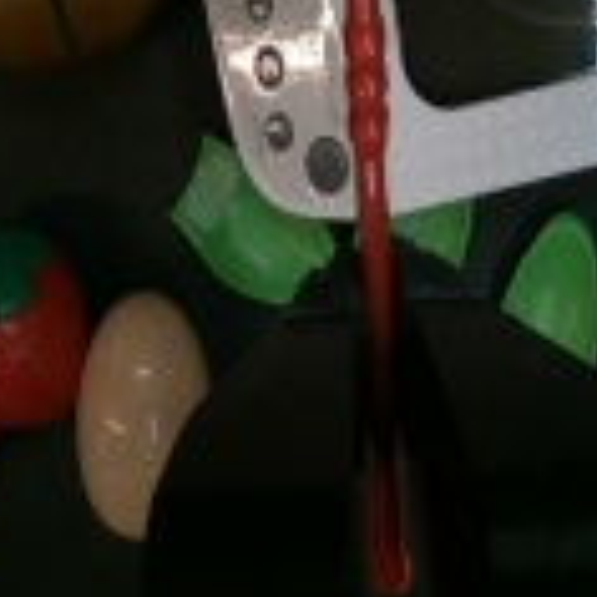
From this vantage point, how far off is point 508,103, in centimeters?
23.5 cm
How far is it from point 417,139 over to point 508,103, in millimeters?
29 mm
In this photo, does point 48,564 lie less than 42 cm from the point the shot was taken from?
yes
